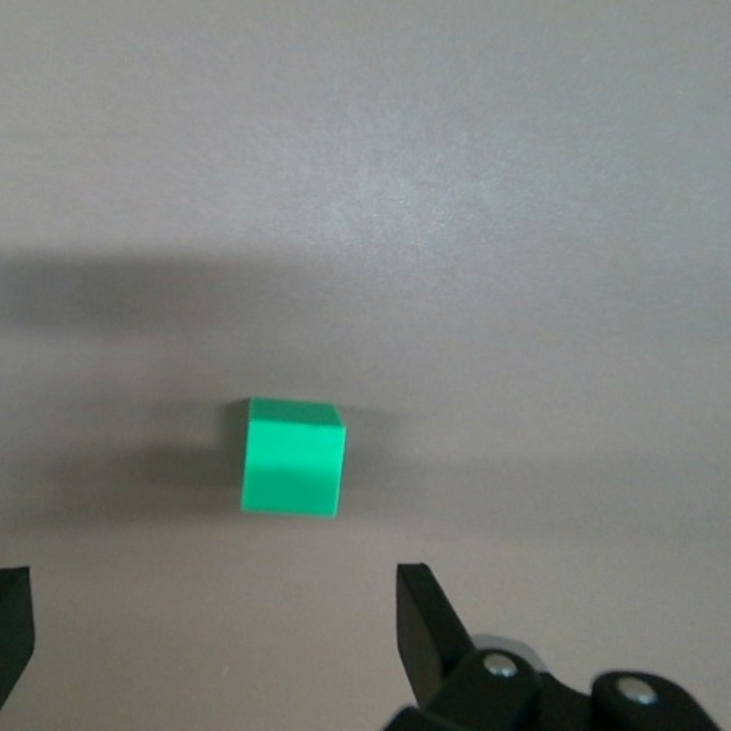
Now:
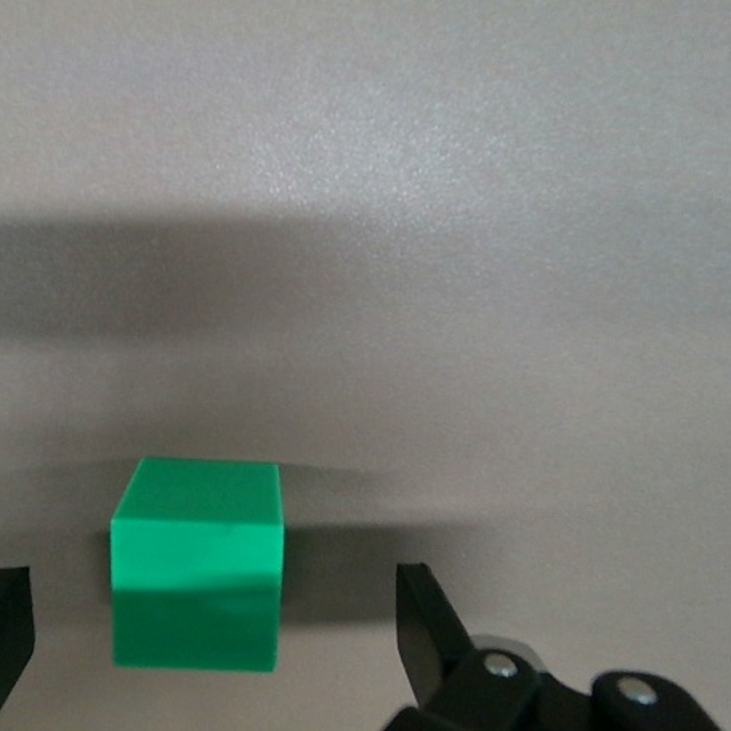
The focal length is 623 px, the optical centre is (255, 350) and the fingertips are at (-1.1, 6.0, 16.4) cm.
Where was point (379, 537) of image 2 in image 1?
[402, 455]
